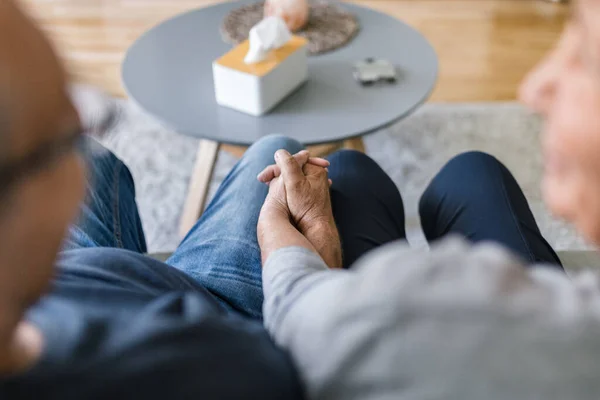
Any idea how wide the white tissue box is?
15 centimetres
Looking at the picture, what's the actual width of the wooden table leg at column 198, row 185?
5 centimetres
